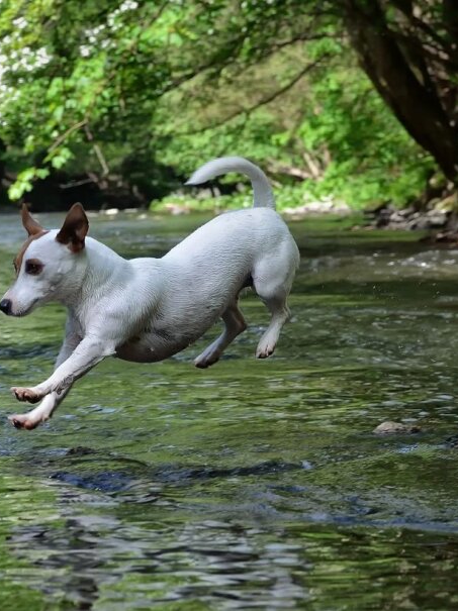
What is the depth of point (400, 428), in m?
8.922
